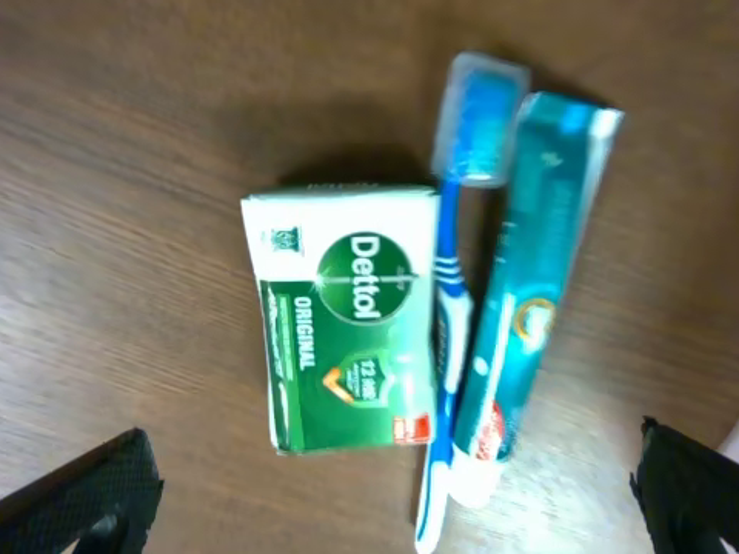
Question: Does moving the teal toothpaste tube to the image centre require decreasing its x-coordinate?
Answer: Yes

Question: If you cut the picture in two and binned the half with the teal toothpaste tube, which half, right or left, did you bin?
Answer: Right

